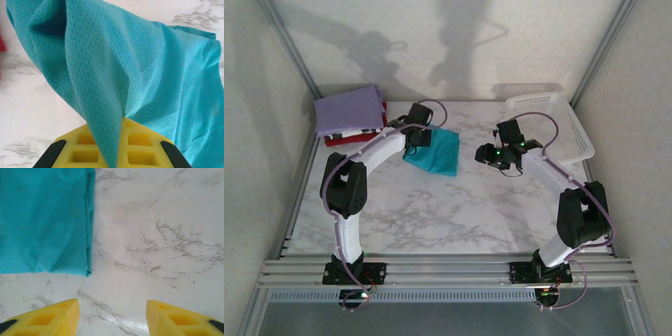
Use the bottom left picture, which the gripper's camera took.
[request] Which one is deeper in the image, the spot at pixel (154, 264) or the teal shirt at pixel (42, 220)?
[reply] teal shirt at pixel (42, 220)
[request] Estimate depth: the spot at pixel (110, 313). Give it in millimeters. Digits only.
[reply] 225
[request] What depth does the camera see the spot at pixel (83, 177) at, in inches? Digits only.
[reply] 8.8
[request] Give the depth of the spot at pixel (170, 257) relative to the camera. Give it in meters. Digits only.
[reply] 0.180
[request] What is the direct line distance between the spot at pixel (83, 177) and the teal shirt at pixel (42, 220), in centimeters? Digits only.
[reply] 10.4
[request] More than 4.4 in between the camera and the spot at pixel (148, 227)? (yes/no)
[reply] Yes.
